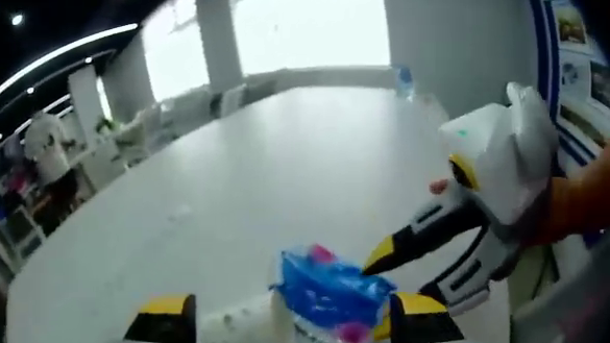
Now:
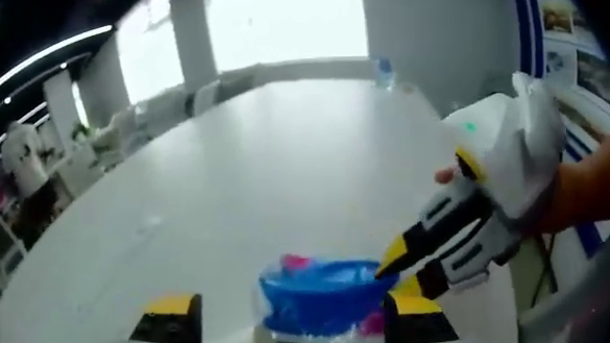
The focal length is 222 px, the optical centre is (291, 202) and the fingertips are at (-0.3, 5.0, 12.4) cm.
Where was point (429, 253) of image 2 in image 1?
[417, 257]
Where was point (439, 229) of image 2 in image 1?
[429, 234]
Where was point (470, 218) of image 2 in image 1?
[463, 227]
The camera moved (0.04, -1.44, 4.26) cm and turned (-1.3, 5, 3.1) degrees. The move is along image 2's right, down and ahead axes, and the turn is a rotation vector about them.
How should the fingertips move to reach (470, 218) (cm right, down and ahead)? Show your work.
In image 1: (463, 227)
Lens distortion: too large to triangulate
Depth by eye ≈ 13.3 cm
Right of the camera ≈ 14.2 cm
Down from the camera ≈ 1.2 cm
From the fingertips = (right, down, depth) - fingertips = (14.2, 1.2, 13.3) - (-0.3, 5.0, 12.4) = (14.5, -3.8, 0.9) cm
Would the fingertips close on that exact spot? no
